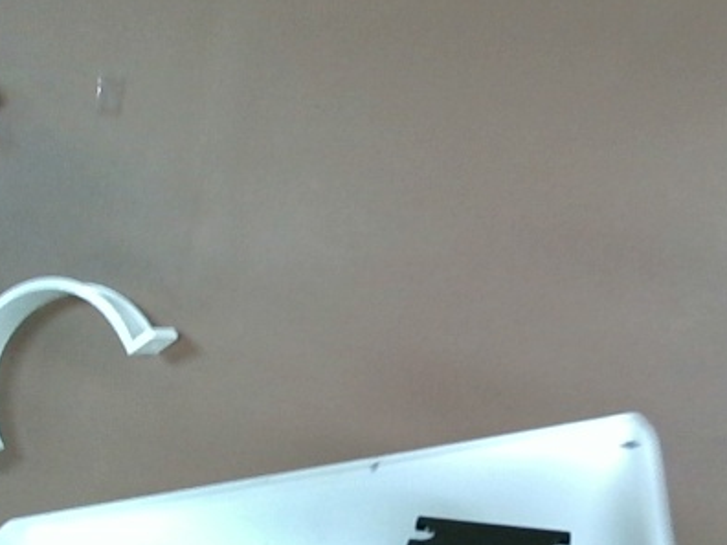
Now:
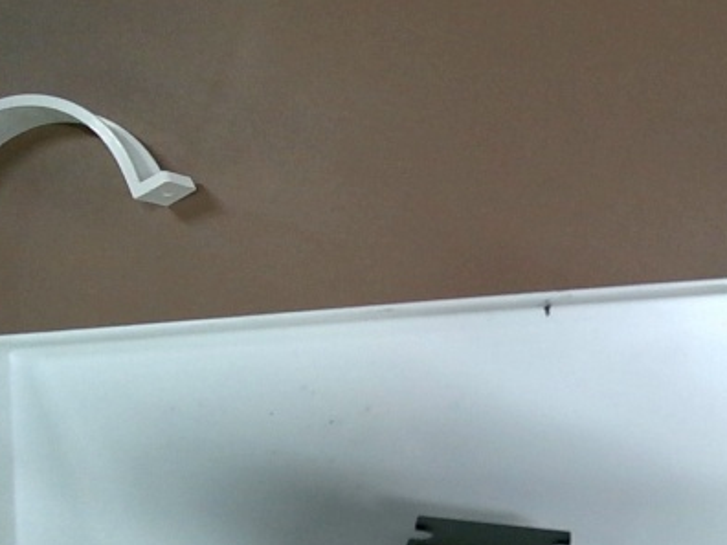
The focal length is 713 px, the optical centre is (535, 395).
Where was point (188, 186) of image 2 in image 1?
[171, 336]
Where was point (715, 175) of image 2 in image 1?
[590, 276]
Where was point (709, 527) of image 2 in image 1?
out of view
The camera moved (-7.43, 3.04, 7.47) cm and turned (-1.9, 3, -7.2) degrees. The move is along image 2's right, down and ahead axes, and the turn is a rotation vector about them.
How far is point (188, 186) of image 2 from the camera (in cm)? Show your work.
Match in image 1: (171, 336)
Lens distortion: small
Without the rotation = (171, 336) rotated by (1.9, -3, 7.2) degrees = (133, 261)
Shift in y = 261 - 186 = 75 px
Pixels from centre = 261 - 395 = -134 px
Depth = (focal length × move down - pixels from centre × move ahead) / shift = (713 × 3.04 - (-134) × 7.47) / 75 = (2167.52 - (-1000.98)) / 75 = 3168.5 / 75 = 42.2 cm
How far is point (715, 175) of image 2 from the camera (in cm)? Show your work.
Match in image 1: (590, 276)
Lens distortion: small
Without the rotation = (590, 276) rotated by (1.9, -3, 7.2) degrees = (569, 258)
Shift in x = 569 - 715 = -146 px
Pixels from centre = 569 - 535 = 34 px
Depth = (focal length × move right - pixels from centre × move ahead) / shift = (713 × (-7.43) - 34 × 7.47) / (-146) = (-5297.59 - 253.98) / (-146) = -5551.57 / (-146) = 38.0 cm
